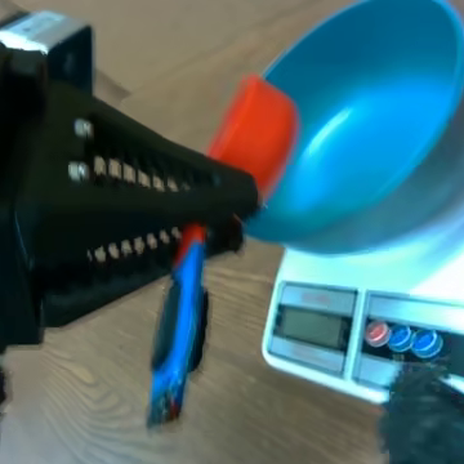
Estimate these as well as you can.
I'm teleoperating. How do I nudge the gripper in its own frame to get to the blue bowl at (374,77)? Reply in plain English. In the gripper frame, the offset from the fingertips to the blue bowl at (374,77) is 4.7 inches right, 1.9 inches up and 9.3 inches forward.
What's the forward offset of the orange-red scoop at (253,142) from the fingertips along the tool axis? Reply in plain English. It's 3.1 inches.
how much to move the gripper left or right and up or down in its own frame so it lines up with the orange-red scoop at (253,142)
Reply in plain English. It's 0.7 inches right and 1.5 inches up in the gripper's frame.
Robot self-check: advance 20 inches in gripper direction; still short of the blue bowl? no
